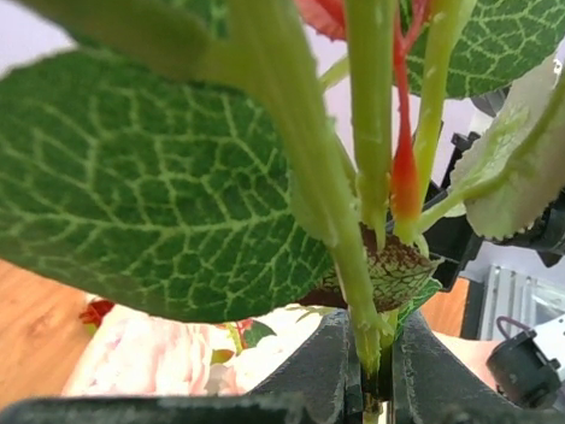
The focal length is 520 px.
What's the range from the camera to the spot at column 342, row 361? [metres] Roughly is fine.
0.09m
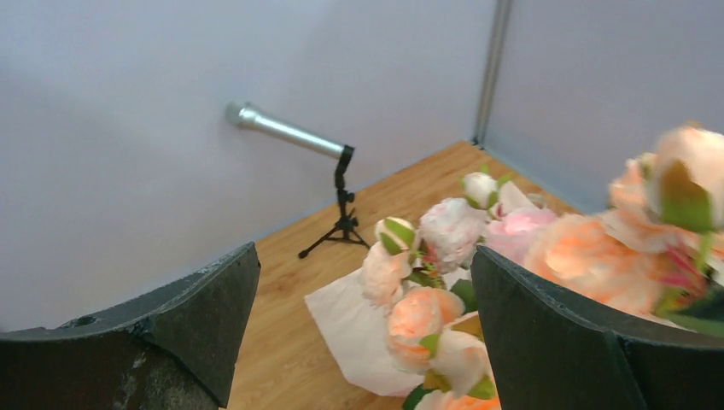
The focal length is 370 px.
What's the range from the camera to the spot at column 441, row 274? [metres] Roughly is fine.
0.30m
